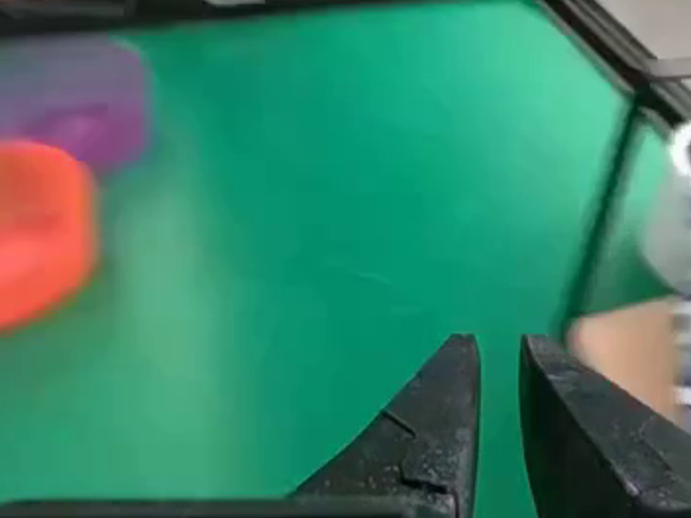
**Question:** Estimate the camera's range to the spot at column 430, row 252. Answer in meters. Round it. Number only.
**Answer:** 0.41

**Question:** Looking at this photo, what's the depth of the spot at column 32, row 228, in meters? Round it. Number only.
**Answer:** 0.45

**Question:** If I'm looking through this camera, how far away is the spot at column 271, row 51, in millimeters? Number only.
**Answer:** 608

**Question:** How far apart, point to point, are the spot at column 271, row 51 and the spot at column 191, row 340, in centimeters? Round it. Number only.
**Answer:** 34

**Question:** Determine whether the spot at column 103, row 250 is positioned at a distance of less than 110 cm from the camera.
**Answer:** yes

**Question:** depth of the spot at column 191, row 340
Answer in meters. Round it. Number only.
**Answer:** 0.37

